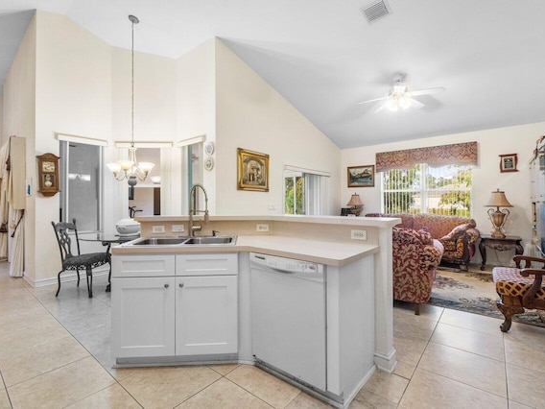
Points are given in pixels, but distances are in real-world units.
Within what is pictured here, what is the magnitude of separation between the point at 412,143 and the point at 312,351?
5.69 meters

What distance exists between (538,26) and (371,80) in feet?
6.05

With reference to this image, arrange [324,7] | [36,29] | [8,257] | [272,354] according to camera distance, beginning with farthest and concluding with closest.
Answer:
[8,257] > [36,29] > [324,7] > [272,354]

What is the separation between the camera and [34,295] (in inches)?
136

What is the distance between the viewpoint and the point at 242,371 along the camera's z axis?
193 centimetres

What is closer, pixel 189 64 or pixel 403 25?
pixel 403 25

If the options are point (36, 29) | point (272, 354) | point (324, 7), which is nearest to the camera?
point (272, 354)

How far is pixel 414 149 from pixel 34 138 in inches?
271

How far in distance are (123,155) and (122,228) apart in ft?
5.74

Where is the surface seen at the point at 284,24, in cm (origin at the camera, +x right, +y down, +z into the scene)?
(15, -230, 346)

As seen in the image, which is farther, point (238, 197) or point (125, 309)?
point (238, 197)

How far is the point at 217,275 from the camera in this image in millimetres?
1954

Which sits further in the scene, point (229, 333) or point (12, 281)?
point (12, 281)

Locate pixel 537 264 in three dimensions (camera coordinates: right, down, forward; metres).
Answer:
(3.35, 0.76, 3.50)

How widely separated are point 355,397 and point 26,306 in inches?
143

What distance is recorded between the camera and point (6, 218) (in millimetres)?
5290

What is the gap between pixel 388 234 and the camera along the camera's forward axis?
77.6 inches

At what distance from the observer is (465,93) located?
434cm

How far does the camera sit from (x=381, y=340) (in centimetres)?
200

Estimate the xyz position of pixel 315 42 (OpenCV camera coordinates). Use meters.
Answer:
(0.58, -2.21, 3.70)

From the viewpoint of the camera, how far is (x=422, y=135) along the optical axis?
5.82 meters

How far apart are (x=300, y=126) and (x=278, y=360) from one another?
4614mm

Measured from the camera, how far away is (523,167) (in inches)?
195
